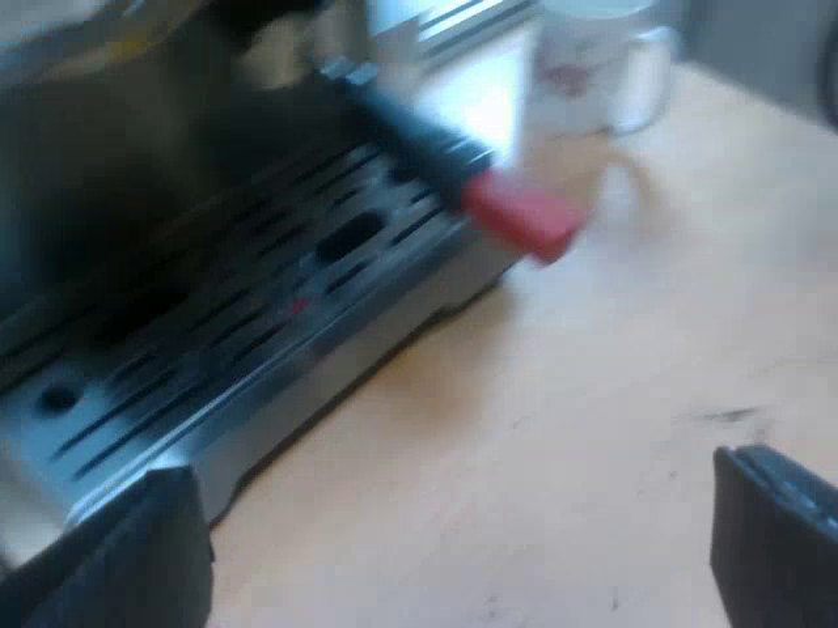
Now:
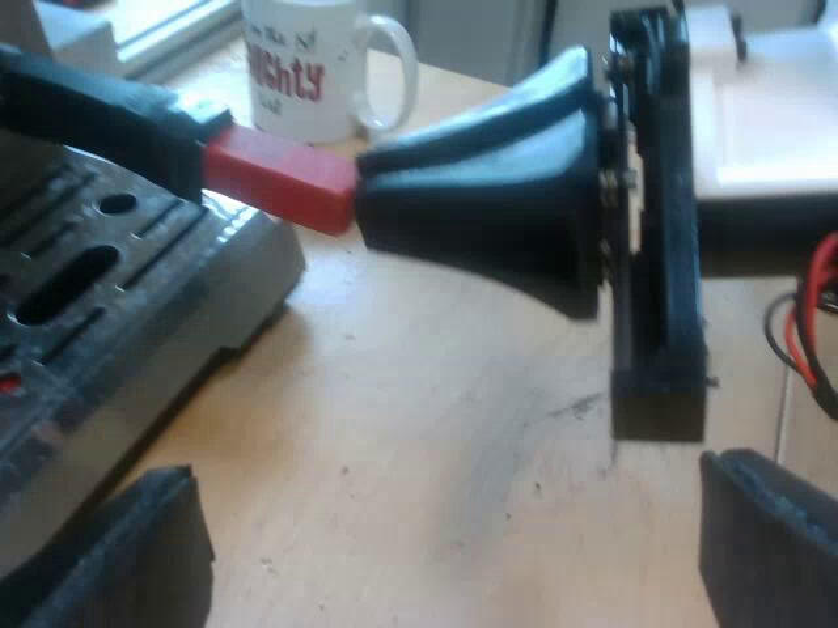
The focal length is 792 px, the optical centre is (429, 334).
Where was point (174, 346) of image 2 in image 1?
[413, 297]
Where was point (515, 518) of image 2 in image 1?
[644, 494]
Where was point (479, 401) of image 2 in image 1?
[643, 393]
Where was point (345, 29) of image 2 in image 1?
[612, 42]
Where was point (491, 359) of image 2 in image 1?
[665, 359]
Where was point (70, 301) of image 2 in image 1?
[348, 248]
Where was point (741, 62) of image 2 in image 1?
out of view
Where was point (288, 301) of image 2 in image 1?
[507, 274]
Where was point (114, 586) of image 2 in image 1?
on the gripper
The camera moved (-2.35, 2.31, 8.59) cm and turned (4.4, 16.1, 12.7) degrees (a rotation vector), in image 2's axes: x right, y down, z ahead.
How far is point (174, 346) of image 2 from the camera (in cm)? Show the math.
In image 1: (413, 297)
Lens distortion: small
Corrected for the turn = (413, 297) rotated by (-4.4, -16.1, -12.7) degrees = (183, 388)
Disparity in y = 388 - 346 = 42 px
Pixels from centre = 388 - 334 = 54 px
Depth = (focal length * move down - pixels from centre * move ahead) / disparity = (792 * 2.31 - 54 * 8.59) / 42 = (1829.52 - 463.86) / 42 = 1365.66 / 42 = 32.5 cm
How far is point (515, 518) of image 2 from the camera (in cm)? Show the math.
In image 1: (644, 494)
Lens distortion: small
Corrected for the turn = (644, 494) rotated by (-4.4, -16.1, -12.7) degrees = (455, 524)
Disparity in x = 455 - 515 = -60 px
Pixels from centre = 455 - 429 = 26 px
Depth = (focal length * move right - pixels from centre * move ahead) / disparity = (792 * (-2.35) - 26 * 8.59) / (-60) = (-1861.2 - 223.34) / (-60) = -2084.54 / (-60) = 34.7 cm
